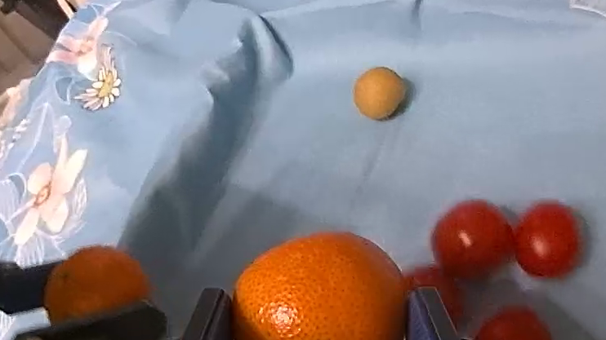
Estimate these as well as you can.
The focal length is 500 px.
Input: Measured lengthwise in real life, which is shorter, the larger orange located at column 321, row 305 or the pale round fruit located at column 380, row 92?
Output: pale round fruit
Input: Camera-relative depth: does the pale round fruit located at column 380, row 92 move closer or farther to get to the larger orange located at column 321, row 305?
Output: closer
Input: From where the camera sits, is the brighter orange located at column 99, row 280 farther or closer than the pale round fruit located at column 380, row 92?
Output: closer
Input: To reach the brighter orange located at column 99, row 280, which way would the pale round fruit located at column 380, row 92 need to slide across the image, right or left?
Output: left
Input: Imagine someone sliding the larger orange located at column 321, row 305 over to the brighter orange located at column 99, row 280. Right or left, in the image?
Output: left
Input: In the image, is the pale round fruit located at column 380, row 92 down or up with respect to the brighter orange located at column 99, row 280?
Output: up
